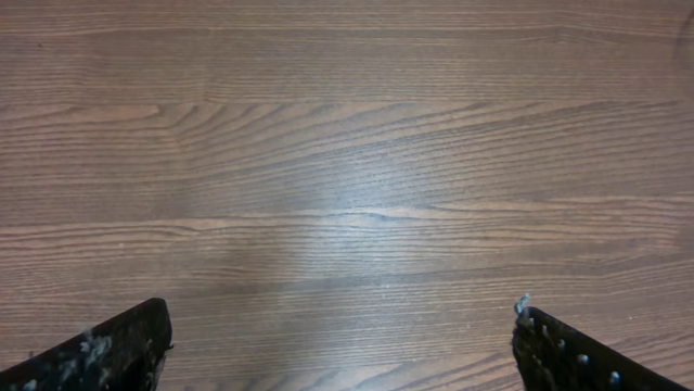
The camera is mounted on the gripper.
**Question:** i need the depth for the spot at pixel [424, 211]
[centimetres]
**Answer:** 39.3

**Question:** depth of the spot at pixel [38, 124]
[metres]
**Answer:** 0.360

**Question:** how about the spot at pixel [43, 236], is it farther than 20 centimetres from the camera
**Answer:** yes

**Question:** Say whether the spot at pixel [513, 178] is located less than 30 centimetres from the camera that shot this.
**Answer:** no

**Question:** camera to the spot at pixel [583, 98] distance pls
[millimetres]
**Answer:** 438

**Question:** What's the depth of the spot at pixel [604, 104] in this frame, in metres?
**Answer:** 0.440

